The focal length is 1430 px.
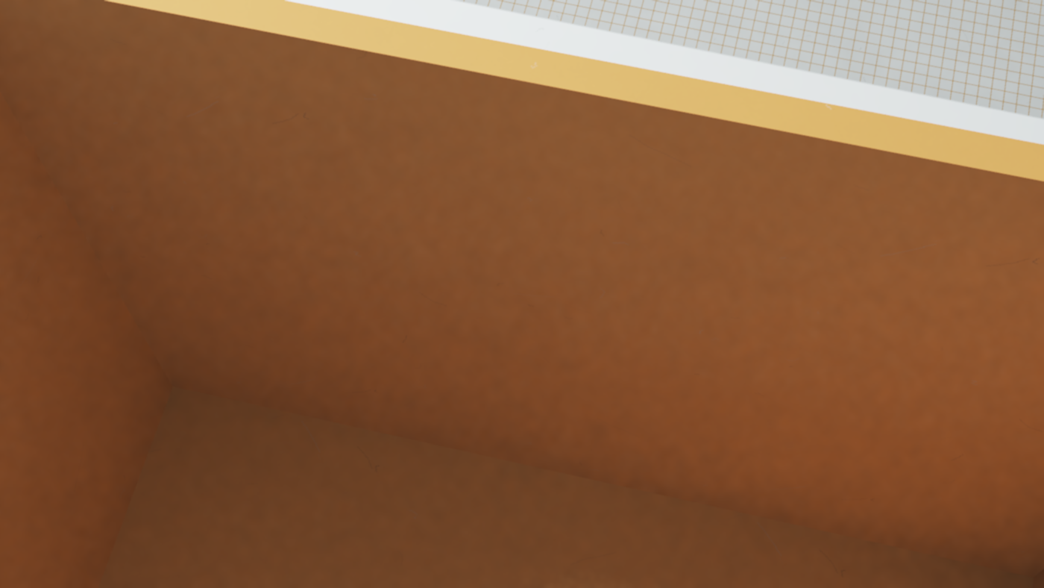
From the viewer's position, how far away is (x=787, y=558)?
0.451 metres

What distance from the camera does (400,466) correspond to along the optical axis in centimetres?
46.5

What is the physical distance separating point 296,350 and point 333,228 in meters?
0.086

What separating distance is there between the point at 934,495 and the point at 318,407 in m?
0.193

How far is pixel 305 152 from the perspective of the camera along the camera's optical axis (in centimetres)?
31.5

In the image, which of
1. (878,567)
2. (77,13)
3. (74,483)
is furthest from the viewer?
(878,567)

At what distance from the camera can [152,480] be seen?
0.464 meters

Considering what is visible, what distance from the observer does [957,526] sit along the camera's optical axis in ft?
1.392

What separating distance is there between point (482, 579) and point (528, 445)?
0.146ft

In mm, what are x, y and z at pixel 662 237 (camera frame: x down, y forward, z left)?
(-12, 312, -31)

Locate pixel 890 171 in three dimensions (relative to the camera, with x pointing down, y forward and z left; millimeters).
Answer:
(-23, 269, -69)

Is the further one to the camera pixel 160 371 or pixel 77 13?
pixel 160 371

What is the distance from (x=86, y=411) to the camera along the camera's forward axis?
0.410 metres

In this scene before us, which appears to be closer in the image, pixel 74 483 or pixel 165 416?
pixel 74 483

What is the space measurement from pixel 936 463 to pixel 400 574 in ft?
0.552

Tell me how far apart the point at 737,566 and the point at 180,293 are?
191mm

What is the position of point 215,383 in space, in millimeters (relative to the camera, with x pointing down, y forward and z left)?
(29, 466, 100)

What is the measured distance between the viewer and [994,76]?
1466 mm

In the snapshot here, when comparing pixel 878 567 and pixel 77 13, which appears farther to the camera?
pixel 878 567

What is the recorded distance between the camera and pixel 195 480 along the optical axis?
1.521ft

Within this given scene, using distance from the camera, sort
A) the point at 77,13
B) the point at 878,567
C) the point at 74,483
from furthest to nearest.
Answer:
the point at 878,567 → the point at 74,483 → the point at 77,13

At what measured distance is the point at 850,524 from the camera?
44.4 centimetres

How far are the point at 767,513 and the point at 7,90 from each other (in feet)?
0.853
